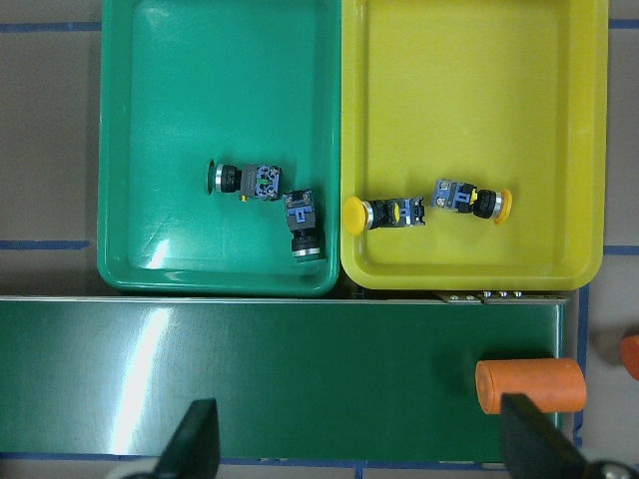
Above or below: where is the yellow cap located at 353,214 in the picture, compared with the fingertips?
The yellow cap located at 353,214 appears above the fingertips in the picture.
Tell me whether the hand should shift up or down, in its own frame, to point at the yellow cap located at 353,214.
To aim directly at the yellow cap located at 353,214, the end effector must shift, in its own frame, up.
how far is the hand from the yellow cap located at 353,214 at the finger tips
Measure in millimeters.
The straight-line distance between the gripper tips and the yellow cap located at 353,214 is 300 mm.
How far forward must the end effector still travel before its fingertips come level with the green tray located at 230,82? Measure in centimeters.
The approach-axis offset between the TCP and the green tray located at 230,82 is 35.9 cm.
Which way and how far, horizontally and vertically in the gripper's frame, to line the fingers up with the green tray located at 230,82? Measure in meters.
To line the gripper up with the green tray located at 230,82 in its own frame, it should move 0.111 m left and 0.188 m up.
